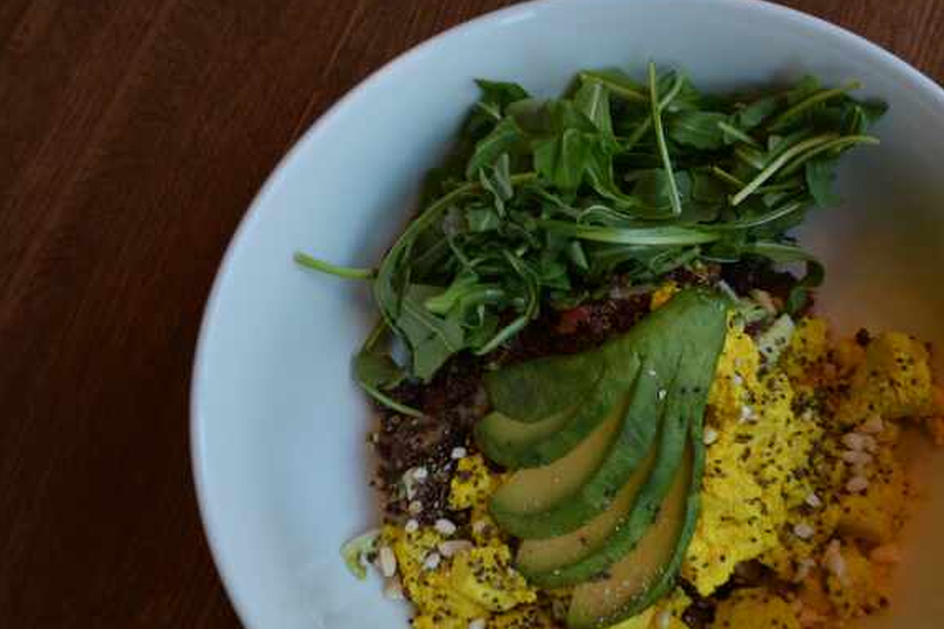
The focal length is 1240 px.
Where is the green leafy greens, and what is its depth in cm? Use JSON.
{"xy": [597, 208], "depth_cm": 29.2}
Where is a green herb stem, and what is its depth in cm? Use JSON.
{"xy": [661, 142], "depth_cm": 29.0}
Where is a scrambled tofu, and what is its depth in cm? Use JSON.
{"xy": [748, 522], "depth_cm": 30.3}
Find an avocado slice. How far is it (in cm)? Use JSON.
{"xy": [644, 557], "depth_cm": 29.7}
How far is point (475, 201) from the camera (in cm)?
29.4
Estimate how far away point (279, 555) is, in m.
0.284
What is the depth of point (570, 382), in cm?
29.6
